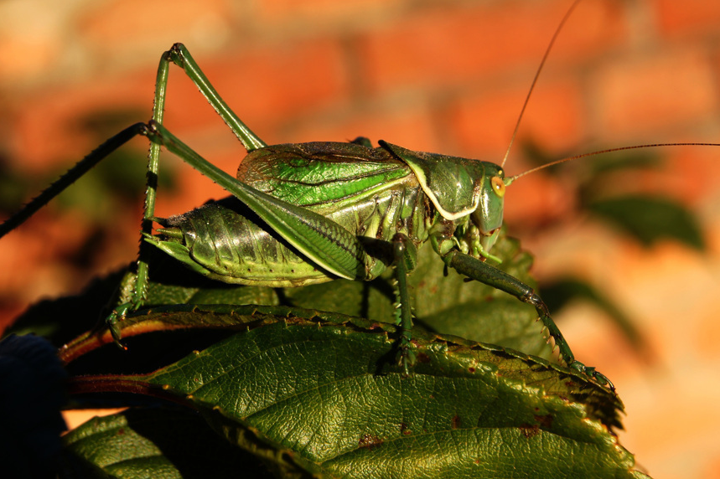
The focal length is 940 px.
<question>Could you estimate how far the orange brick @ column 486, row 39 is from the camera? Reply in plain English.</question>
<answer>Looks like 85.8 cm.</answer>
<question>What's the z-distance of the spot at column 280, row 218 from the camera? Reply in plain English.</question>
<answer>Depth: 49.3 cm.</answer>
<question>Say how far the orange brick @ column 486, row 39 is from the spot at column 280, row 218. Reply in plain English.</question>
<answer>It comes to 42.9 cm.</answer>
